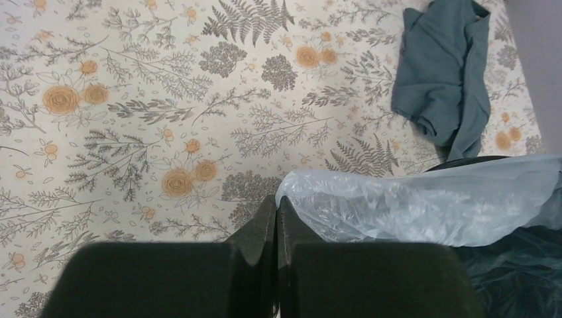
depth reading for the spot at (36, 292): 32.3 centimetres
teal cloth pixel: (444, 79)
